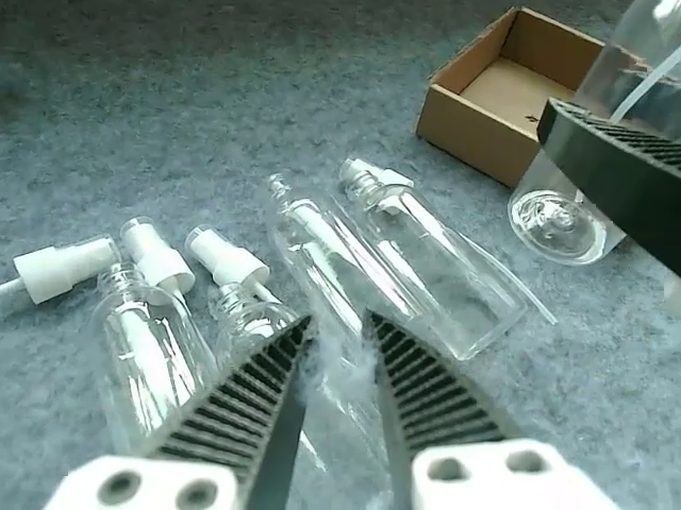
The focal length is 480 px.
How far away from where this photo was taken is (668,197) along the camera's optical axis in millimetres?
115

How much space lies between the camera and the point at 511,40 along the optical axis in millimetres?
397

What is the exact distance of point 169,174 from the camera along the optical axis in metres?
0.28

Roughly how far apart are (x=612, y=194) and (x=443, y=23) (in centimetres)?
36.4

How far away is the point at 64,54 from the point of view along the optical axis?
337 millimetres

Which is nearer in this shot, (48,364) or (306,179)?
(48,364)

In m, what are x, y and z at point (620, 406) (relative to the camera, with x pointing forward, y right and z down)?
(0.235, 0.137, 0.075)

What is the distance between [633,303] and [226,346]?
0.23 metres

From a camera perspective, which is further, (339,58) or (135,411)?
(339,58)

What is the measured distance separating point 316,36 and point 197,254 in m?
0.24

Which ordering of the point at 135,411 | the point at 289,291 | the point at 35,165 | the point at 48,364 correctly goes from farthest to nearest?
the point at 35,165, the point at 289,291, the point at 48,364, the point at 135,411

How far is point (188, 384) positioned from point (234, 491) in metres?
0.13

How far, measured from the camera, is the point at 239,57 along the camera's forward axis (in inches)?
14.33

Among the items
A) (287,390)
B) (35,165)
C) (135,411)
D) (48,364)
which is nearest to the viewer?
(287,390)

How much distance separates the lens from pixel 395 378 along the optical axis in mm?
105

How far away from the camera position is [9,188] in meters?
0.26

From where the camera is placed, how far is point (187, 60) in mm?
353

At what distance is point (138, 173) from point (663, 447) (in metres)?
0.31

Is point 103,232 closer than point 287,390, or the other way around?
point 287,390

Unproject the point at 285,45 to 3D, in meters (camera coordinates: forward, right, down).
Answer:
(0.382, -0.044, -0.164)

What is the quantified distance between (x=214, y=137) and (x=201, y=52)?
0.10 m

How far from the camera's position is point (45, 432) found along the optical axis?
193mm

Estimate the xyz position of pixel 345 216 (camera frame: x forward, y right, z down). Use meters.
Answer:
(0.283, 0.003, -0.021)
